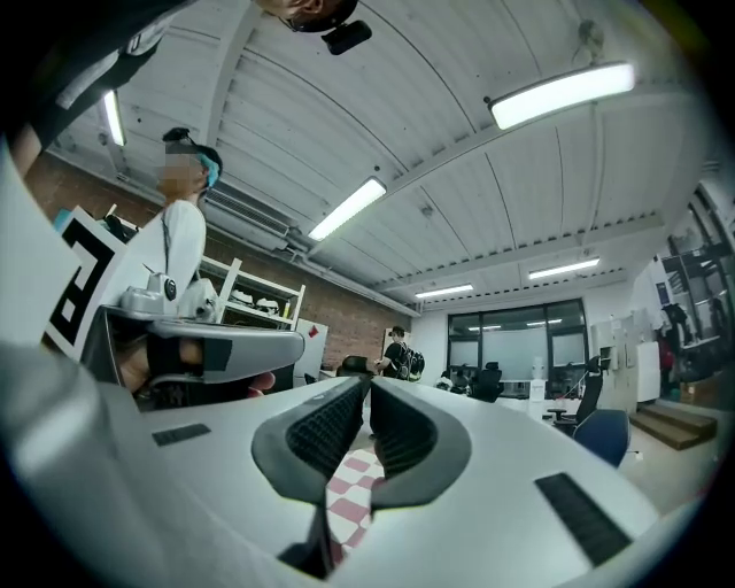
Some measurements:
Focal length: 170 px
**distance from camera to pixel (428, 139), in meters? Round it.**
1.20

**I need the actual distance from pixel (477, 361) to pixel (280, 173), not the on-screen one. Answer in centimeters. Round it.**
562

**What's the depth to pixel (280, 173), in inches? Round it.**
68

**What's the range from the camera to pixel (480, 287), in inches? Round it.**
147

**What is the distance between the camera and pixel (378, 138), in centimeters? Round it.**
128

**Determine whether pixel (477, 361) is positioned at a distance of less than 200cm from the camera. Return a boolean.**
false

